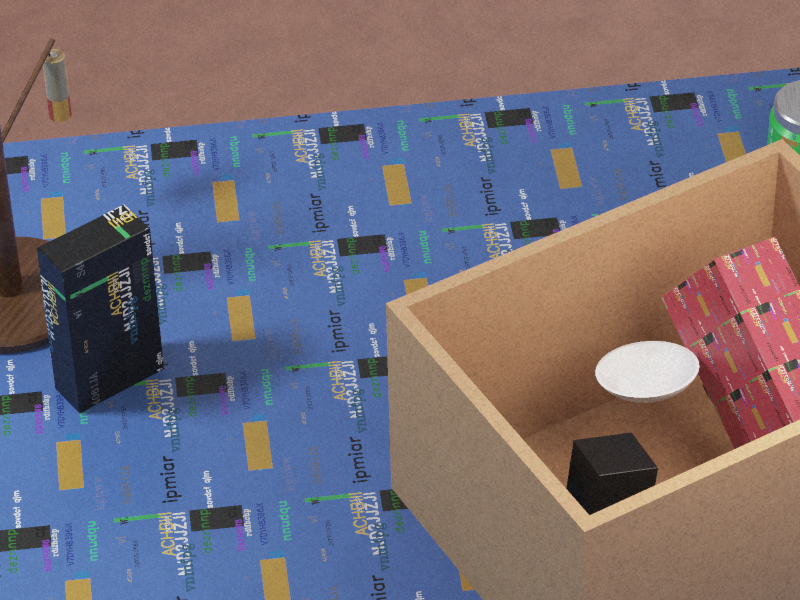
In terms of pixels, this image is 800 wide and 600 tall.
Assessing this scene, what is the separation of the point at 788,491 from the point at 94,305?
2.101ft

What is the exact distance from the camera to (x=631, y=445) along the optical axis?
8.291 ft

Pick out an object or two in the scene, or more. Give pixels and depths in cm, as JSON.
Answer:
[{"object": "cube", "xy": [608, 470], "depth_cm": 249.2}, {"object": "bowl", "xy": [647, 371], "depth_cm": 260.7}]

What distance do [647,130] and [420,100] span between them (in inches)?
43.99

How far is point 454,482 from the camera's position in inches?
100.16

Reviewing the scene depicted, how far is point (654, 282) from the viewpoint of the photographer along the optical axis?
268.3cm

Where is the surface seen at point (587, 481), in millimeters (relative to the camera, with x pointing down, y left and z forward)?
(148, -153, 2509)

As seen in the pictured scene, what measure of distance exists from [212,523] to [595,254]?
1.325 ft

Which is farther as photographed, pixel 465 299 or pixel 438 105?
pixel 438 105

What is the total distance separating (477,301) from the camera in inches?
101.28

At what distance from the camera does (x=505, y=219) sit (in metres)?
2.94

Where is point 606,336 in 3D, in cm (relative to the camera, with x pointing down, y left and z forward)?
(3.2, -18.1, 269.3)

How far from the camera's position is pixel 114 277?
268.5 centimetres

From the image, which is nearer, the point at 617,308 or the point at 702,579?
the point at 702,579

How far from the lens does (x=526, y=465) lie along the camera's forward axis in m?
2.40

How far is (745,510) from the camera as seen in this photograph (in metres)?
2.44

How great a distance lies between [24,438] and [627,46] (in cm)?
166.8

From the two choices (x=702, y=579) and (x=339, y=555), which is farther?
(x=339, y=555)
